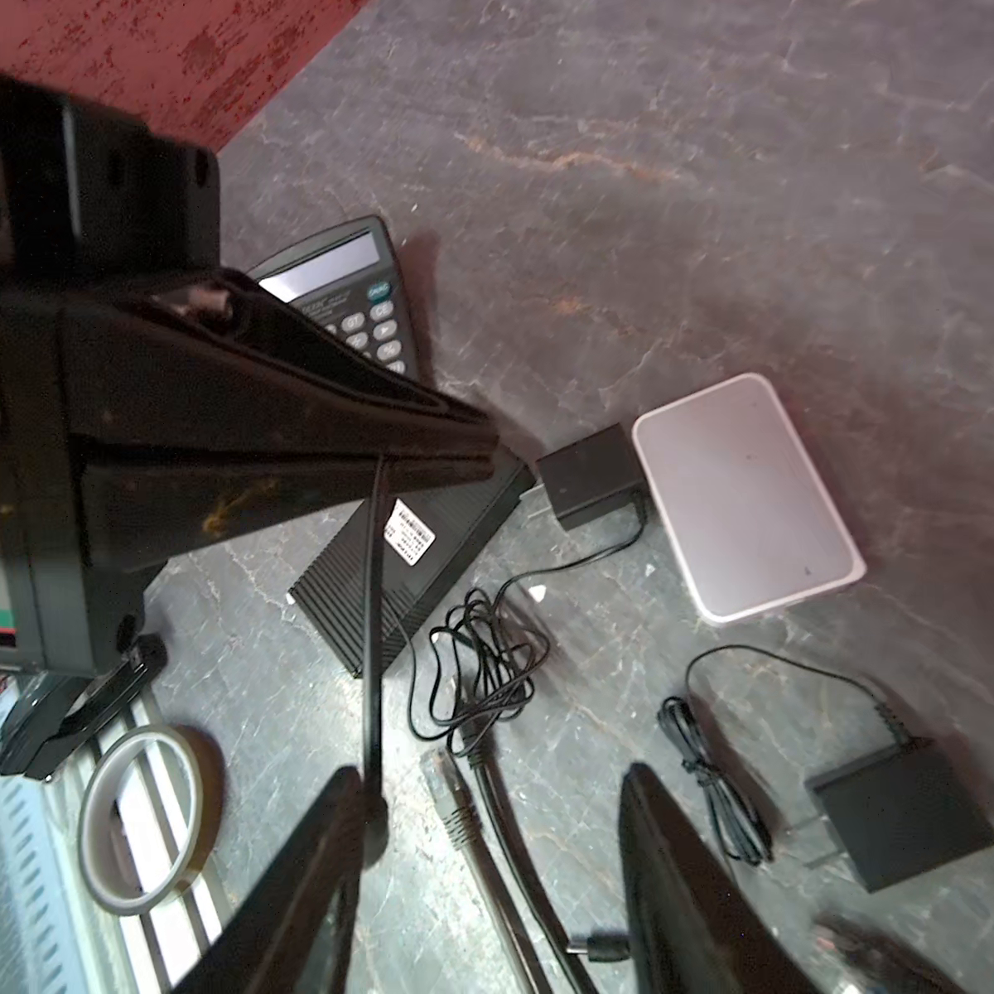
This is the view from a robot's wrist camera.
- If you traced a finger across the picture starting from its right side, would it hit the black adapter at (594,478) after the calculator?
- no
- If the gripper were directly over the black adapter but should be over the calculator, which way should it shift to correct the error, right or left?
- left
